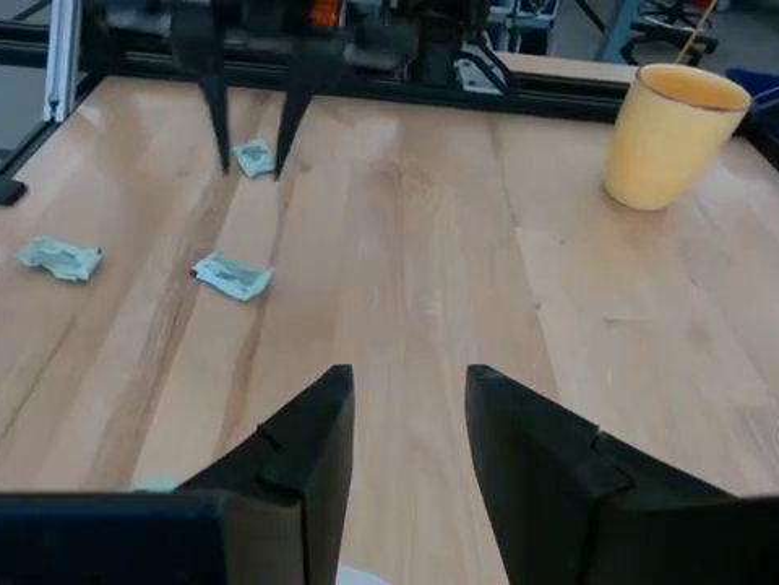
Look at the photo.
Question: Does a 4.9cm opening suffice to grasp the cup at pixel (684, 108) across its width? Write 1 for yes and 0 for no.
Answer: 0

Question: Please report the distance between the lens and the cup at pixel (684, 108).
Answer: It's about 15.6in away.

